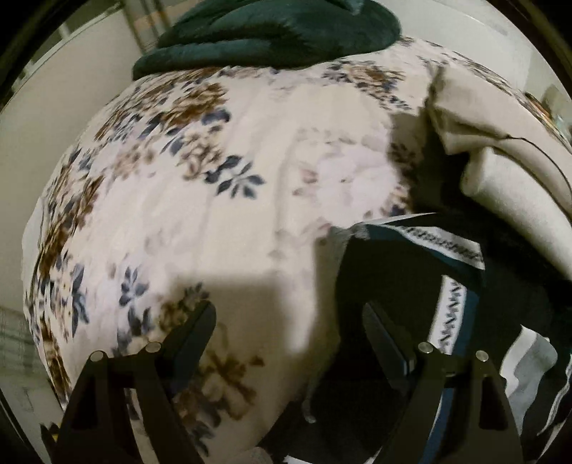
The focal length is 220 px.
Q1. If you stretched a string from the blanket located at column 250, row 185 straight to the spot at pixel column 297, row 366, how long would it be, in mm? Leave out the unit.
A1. 185

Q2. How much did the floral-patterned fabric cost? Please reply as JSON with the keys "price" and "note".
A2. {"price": null, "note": "The photo doesn't show what the floral fabric cost, so I can't tell."}

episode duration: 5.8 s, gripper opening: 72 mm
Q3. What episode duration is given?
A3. 5.8 s

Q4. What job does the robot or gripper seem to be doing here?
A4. Probably handling or folding laundry.

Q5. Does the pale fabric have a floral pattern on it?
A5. Yes, it does.

